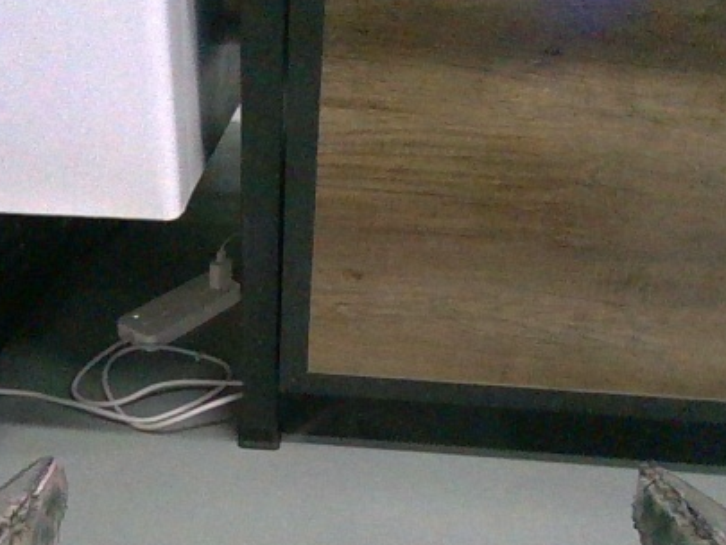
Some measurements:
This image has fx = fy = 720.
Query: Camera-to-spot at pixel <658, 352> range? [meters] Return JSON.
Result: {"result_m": 0.791}
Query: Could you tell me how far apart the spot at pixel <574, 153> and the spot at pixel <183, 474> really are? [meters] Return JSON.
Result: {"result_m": 0.556}
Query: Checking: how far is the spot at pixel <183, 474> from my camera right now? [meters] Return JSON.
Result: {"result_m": 0.831}
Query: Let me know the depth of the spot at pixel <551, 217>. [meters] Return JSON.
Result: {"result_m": 0.722}
